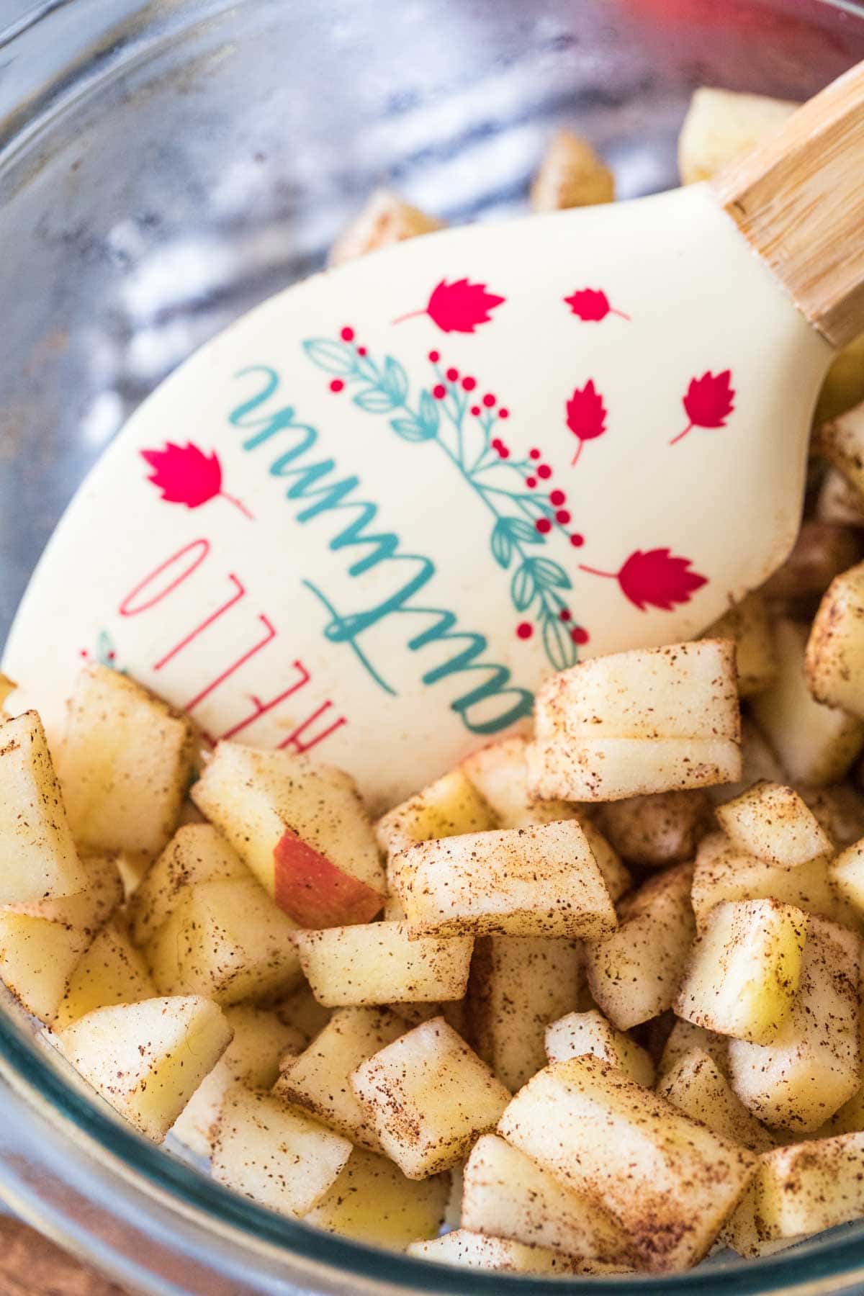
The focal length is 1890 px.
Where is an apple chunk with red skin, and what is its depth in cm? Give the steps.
Position in the image: (296, 834)
Opposite edges: (215, 751), (376, 911)
Size in pixels = sqrt((376 - 215)**2 + (911 - 751)**2) = 227 px
Real size ~ 2.5 cm
Depth = focal length * real size / size in pixels = 1890 * 2.5 / 227 = 20.8 cm
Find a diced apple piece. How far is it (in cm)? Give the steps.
Position in the image: (630, 1156)
Opposite edges: (528, 1083), (721, 1221)
Size in pixels = sqrt((721 - 528)**2 + (1221 - 1083)**2) = 237 px
Real size ~ 2.3 cm
Depth = focal length * real size / size in pixels = 1890 * 2.3 / 237 = 18.3 cm
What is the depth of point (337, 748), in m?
0.228
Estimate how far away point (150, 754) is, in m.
0.217
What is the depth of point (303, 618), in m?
0.226
